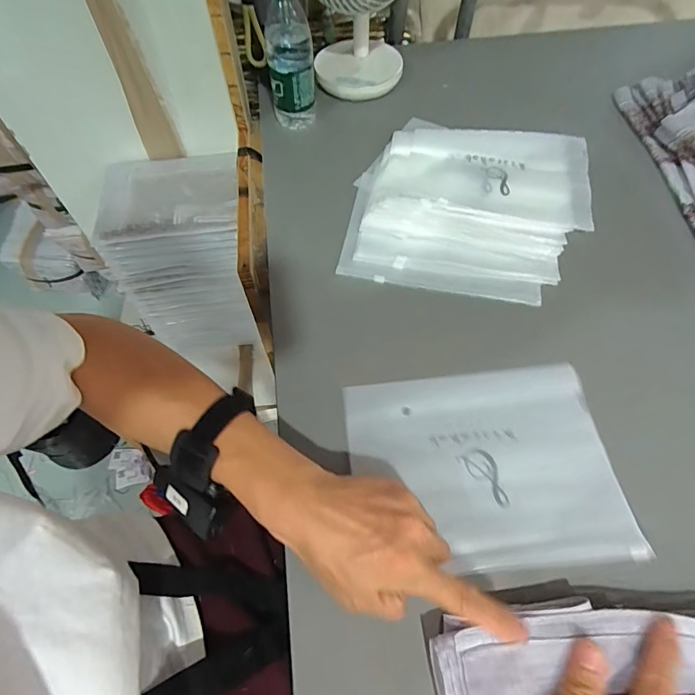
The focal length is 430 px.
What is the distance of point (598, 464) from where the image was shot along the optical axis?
0.382 meters

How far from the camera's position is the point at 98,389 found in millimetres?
325

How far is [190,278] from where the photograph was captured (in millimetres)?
692

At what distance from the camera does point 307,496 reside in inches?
12.07

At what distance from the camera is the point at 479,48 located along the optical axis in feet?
2.240

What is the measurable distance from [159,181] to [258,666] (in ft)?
2.086

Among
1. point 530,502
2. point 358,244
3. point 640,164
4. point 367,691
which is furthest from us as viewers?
point 640,164

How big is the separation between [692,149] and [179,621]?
790 millimetres

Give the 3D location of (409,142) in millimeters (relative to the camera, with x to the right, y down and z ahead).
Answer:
(82, -272, 576)

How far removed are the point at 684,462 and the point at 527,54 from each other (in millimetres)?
637

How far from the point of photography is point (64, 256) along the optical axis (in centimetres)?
118.2

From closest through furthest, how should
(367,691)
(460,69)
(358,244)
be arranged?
(367,691) < (358,244) < (460,69)

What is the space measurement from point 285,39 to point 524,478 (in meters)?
0.578

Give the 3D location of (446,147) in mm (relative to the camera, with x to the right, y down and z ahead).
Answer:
(130, -264, 572)

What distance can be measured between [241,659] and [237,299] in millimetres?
527

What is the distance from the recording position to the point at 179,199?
63.5cm

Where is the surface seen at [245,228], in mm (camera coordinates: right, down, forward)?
(-123, -144, 524)

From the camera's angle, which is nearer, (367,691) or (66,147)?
(367,691)

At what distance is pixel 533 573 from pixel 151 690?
315 millimetres

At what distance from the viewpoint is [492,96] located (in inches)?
27.27

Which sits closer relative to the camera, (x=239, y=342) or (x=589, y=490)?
(x=589, y=490)

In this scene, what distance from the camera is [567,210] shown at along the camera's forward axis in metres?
0.518

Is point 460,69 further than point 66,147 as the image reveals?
No
